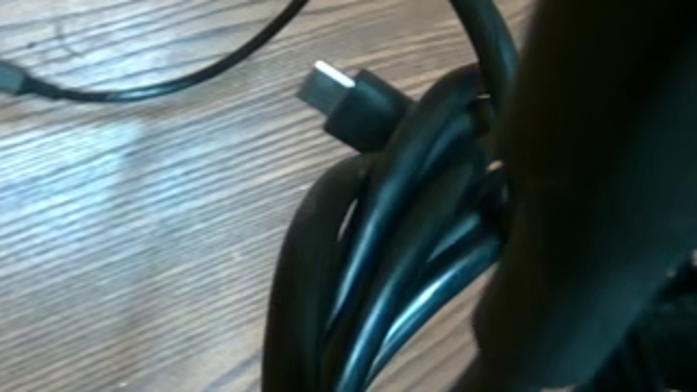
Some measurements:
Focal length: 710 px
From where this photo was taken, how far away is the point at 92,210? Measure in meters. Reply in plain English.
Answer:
From the viewpoint of this photo, the point at 92,210 is 0.276 meters away.
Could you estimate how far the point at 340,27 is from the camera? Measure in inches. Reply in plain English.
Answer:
The point at 340,27 appears at a camera distance of 13.1 inches.
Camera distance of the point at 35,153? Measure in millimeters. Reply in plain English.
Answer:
In camera coordinates, the point at 35,153 has a depth of 271 millimeters.
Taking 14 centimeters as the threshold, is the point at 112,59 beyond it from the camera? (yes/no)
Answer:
yes
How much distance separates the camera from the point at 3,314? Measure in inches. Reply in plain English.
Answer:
The estimated depth of the point at 3,314 from the camera is 10.2 inches.
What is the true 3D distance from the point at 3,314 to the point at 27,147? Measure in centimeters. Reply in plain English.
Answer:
Measured in 3D, the distance from the point at 3,314 to the point at 27,147 is 6.5 centimeters.
